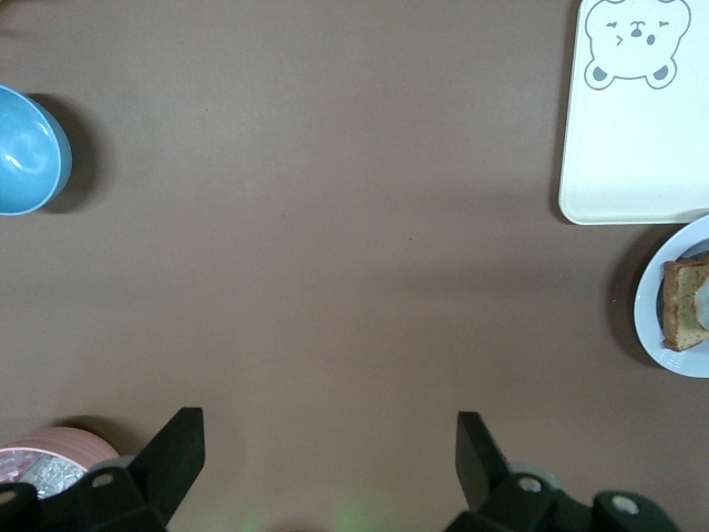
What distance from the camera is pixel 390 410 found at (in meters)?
0.586

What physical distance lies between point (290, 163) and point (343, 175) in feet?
0.208

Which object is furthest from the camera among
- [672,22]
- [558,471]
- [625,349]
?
[558,471]

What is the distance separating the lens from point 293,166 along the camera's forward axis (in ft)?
1.647

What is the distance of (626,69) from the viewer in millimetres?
478

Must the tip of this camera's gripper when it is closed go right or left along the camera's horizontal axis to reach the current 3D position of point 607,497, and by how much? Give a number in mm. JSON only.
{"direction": "right", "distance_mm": 70}

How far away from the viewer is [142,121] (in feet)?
1.597

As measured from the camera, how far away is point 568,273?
541mm

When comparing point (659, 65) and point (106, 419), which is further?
point (106, 419)

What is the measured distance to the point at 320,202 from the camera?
51.3cm

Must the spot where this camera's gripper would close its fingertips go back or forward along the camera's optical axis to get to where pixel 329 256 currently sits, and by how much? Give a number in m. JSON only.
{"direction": "forward", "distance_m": 0.366}

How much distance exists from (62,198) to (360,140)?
1.186 ft

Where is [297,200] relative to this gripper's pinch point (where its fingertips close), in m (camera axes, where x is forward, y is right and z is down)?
(0.348, -0.062, -0.147)

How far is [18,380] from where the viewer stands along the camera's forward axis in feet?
1.861

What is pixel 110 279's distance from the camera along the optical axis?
0.534 m

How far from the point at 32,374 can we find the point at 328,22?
0.579m

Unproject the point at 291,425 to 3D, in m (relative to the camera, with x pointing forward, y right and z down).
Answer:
(0.589, -0.091, 0.212)

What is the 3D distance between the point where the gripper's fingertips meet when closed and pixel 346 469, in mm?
496

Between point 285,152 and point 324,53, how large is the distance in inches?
4.54

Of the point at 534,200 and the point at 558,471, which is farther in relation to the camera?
the point at 558,471

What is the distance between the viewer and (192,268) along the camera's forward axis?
532 millimetres

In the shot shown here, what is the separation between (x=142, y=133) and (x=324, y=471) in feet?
1.643

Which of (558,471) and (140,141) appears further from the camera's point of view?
(558,471)

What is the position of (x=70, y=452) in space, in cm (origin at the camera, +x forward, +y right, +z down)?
(50.8, -34.3, 21.7)

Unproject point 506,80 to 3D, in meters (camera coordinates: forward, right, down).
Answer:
(0.481, 0.168, -0.215)

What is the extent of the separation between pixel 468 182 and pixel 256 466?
48.0 centimetres

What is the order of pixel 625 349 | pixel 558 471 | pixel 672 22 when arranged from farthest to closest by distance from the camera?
pixel 558 471, pixel 625 349, pixel 672 22
